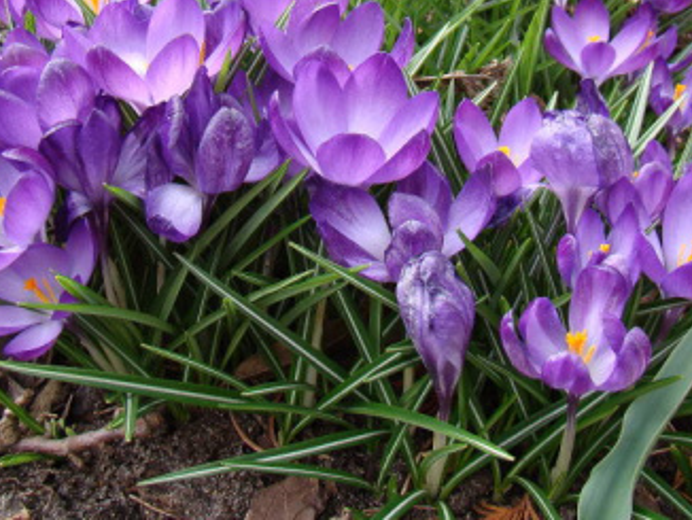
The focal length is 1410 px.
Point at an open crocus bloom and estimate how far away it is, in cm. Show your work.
Location: (353, 119)
Endpoints: (270, 105), (429, 134)
Span in pixels = sqrt((429 - 270)**2 + (134 - 105)**2) = 162 px
Physical span ~ 5.3 cm
Distance from the camera = focal length * physical span / span in pixels = 1410 * 5.3 / 162 = 46.1 cm
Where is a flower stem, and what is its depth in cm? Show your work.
Location: (565, 448)
Endpoints: (555, 499), (574, 395)
Span in pixels = sqrt((574 - 555)**2 + (499 - 395)**2) = 106 px
Physical span ~ 3.5 cm
Distance from the camera = focal length * physical span / span in pixels = 1410 * 3.5 / 106 = 46.6 cm
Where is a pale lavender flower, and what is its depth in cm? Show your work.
Location: (580, 340)
Endpoints: (506, 349), (642, 332)
Span in pixels = sqrt((642 - 506)**2 + (349 - 332)**2) = 137 px
Physical span ~ 4.2 cm
Distance from the camera = focal length * physical span / span in pixels = 1410 * 4.2 / 137 = 43.2 cm
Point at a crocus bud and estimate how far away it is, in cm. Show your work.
Location: (438, 319)
Endpoints: (427, 253), (446, 419)
Span in pixels = sqrt((446 - 427)**2 + (419 - 253)**2) = 167 px
Physical span ~ 5.0 cm
Distance from the camera = focal length * physical span / span in pixels = 1410 * 5.0 / 167 = 42.2 cm
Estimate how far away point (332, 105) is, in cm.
46.1
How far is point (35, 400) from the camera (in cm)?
53.5
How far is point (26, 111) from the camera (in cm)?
45.2
